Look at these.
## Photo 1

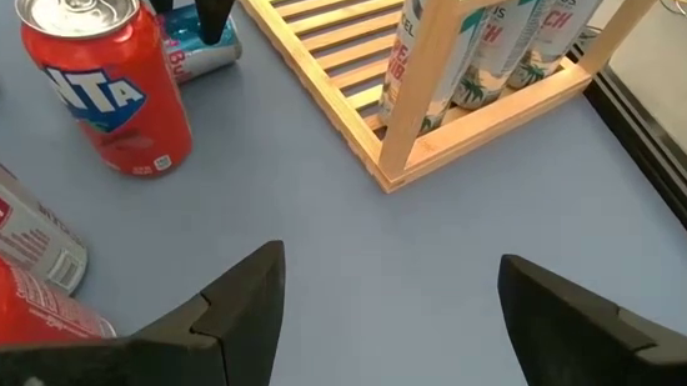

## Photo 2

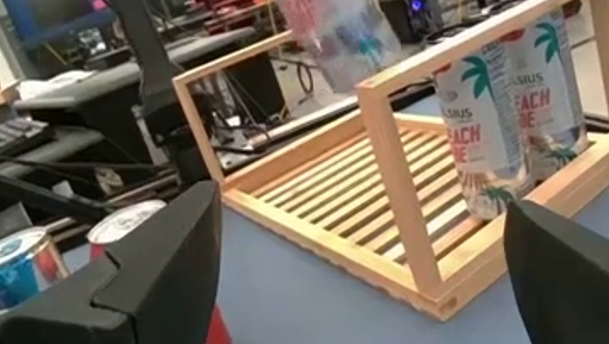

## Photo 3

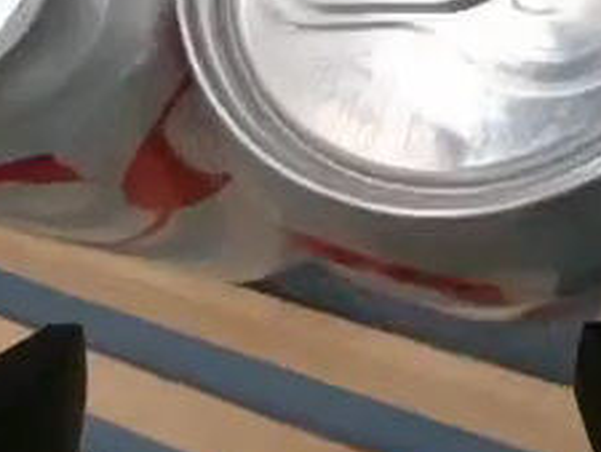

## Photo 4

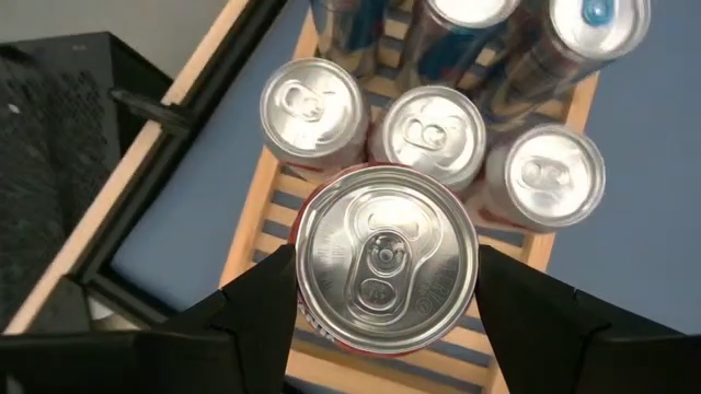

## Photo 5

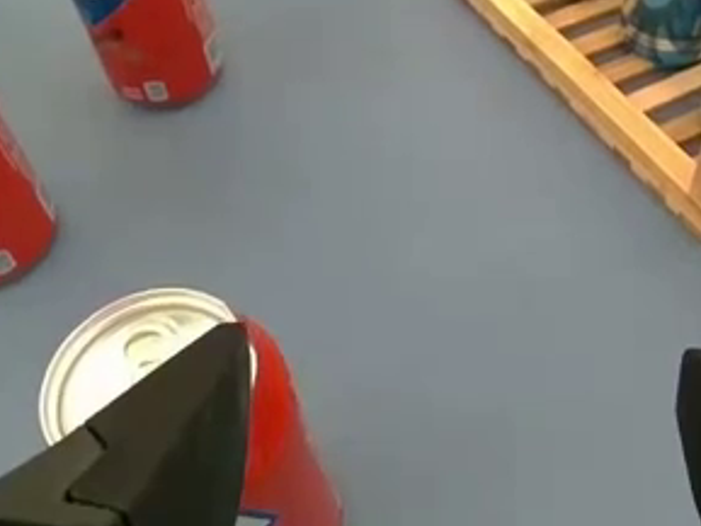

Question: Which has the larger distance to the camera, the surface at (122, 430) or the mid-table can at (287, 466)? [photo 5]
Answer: the mid-table can at (287, 466)

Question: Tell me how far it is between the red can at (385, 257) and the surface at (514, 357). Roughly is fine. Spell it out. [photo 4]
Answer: forty-two millimetres

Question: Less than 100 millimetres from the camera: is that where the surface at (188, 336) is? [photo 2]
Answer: yes

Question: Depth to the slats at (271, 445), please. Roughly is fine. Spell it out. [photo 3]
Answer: two hundred seventeen millimetres

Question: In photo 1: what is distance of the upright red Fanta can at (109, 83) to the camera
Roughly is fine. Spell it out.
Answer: two hundred twenty-seven millimetres

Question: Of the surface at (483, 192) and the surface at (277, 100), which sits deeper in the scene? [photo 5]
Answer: the surface at (277, 100)

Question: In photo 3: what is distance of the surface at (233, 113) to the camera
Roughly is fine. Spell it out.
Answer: ninety-five millimetres

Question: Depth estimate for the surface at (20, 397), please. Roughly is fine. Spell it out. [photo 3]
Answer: eighty-three millimetres

